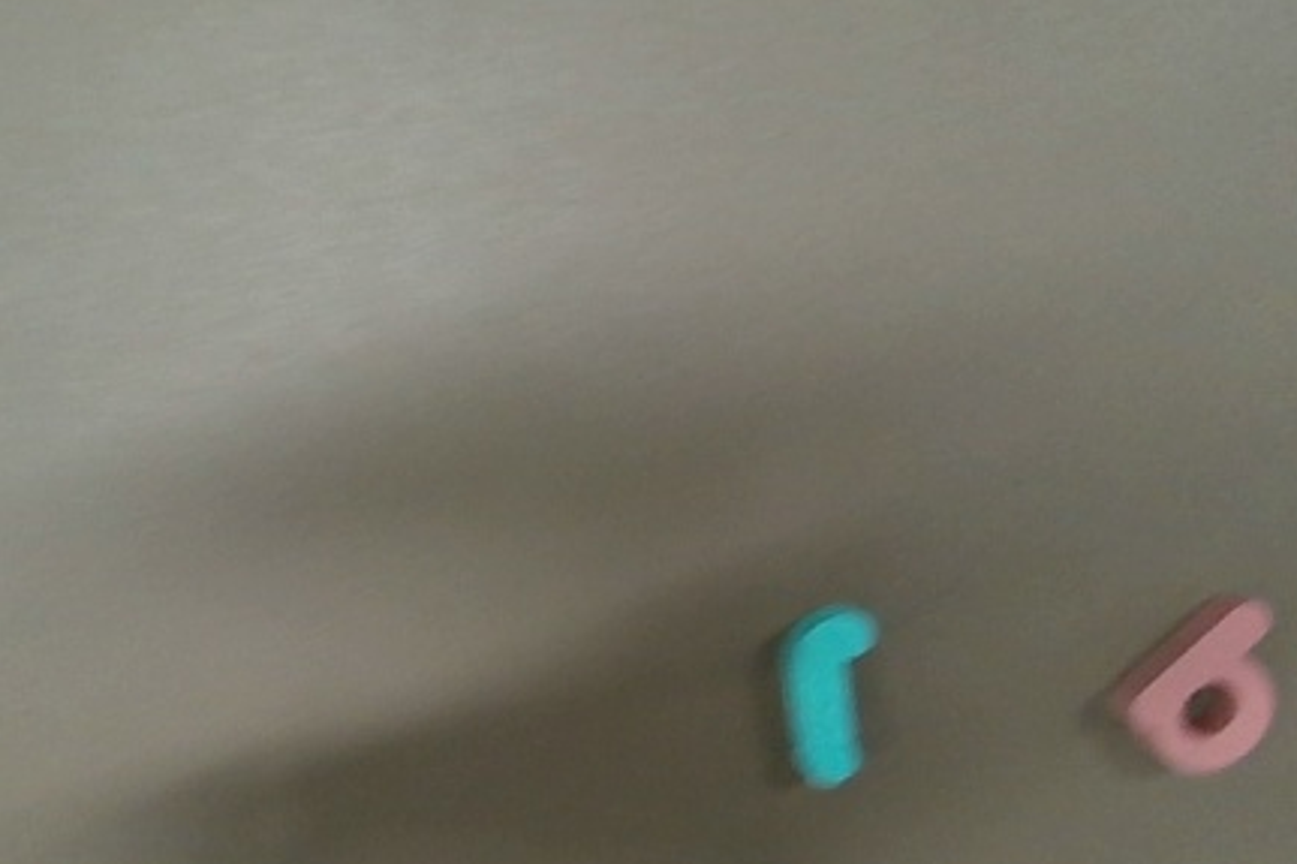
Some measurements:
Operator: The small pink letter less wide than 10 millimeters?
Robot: No.
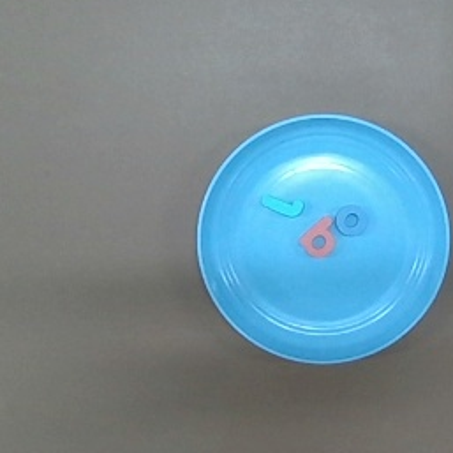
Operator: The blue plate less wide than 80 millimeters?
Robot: No.
